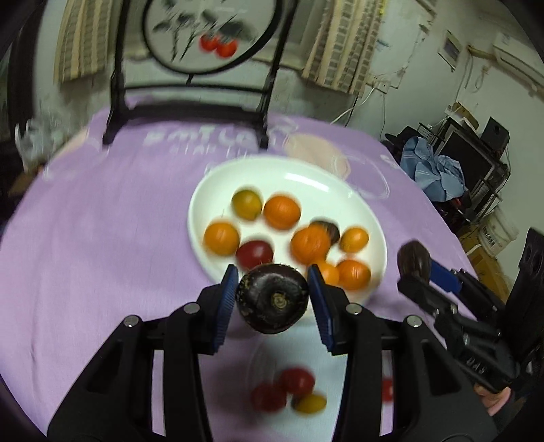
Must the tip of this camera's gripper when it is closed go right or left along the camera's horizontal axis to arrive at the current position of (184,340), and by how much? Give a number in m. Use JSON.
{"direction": "left", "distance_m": 0.030}

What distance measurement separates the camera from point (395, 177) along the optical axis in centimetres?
46.8

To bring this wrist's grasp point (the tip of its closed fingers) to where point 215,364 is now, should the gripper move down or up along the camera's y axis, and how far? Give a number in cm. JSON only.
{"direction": "down", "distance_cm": 9.3}

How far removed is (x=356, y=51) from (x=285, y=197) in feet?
3.01

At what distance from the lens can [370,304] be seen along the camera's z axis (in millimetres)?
217

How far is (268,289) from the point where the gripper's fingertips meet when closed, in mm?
24

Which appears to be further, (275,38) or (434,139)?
(434,139)

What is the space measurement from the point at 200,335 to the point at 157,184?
0.26m

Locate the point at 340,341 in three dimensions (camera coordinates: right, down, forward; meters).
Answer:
(0.025, 0.045, 0.063)

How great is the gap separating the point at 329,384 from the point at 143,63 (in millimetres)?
1209

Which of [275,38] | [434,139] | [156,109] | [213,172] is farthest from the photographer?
[434,139]

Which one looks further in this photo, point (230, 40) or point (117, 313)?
point (230, 40)

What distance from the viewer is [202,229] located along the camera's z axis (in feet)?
0.69

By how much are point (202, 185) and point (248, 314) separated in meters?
0.18

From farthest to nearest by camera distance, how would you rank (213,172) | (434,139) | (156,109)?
1. (434,139)
2. (156,109)
3. (213,172)

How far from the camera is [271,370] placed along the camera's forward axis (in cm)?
14.8

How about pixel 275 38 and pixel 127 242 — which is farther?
pixel 275 38

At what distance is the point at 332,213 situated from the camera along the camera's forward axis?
0.31m

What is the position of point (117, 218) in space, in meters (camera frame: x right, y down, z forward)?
(-0.191, 0.003, 0.207)

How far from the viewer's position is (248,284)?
0.353ft

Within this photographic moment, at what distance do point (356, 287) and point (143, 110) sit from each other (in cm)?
49.5

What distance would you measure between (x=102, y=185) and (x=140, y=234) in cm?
12.1

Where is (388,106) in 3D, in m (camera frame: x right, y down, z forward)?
(0.741, -0.696, 1.047)

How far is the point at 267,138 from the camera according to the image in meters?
0.41

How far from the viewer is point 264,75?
855mm

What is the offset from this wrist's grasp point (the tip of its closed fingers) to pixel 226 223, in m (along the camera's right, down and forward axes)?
(-0.044, -0.027, 0.067)

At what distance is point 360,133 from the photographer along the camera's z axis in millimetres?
610
